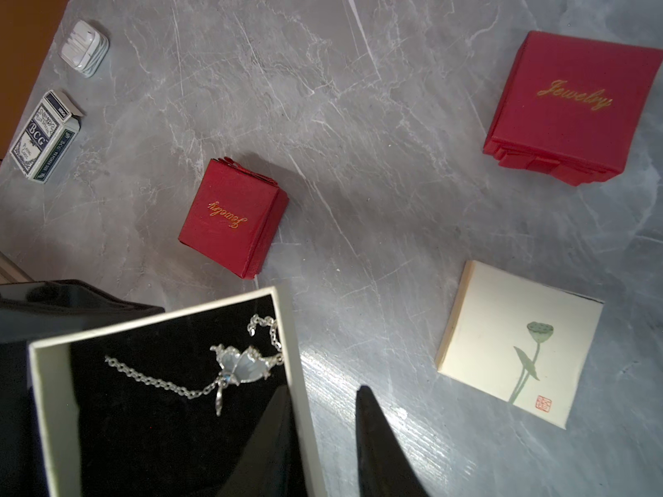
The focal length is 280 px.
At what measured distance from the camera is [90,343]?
98mm

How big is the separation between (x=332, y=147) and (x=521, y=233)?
18.5 centimetres

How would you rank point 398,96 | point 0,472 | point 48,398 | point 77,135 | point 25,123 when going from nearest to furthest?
point 48,398 → point 0,472 → point 398,96 → point 77,135 → point 25,123

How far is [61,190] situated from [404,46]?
466mm

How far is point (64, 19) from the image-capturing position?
39.5 centimetres

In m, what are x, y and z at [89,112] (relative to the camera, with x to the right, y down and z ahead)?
(-0.333, -0.175, 0.367)

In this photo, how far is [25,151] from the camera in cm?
36.4

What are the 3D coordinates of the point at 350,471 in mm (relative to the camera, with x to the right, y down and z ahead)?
(17, 186, 255)

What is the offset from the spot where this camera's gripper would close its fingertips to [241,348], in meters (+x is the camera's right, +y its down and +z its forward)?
(-0.031, -0.014, 0.007)

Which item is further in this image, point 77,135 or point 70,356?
point 77,135

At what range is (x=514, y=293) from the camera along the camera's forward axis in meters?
0.216

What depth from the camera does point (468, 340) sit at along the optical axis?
0.221 metres

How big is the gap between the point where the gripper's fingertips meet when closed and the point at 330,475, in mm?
217

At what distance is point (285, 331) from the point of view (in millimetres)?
93

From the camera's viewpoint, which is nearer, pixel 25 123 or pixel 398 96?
pixel 398 96

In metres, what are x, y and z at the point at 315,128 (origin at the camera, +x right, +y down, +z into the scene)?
(-0.017, -0.117, 0.287)

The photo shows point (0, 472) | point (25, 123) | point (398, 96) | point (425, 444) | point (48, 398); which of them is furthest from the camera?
point (25, 123)

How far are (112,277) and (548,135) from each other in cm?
46.1

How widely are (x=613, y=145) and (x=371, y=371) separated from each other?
0.240 metres

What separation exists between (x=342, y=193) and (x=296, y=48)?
0.162 meters

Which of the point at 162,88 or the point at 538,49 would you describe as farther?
the point at 162,88

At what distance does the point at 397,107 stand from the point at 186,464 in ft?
0.938

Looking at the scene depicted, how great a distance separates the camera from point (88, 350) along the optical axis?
0.098 m

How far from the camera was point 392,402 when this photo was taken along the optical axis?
25.1 cm

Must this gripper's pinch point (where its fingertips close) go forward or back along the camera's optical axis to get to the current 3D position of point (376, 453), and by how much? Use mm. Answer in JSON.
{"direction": "back", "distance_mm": 28}

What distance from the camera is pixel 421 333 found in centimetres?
25.0

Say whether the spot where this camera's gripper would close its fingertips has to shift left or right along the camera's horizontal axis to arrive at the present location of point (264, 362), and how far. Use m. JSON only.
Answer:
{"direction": "left", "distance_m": 0.022}
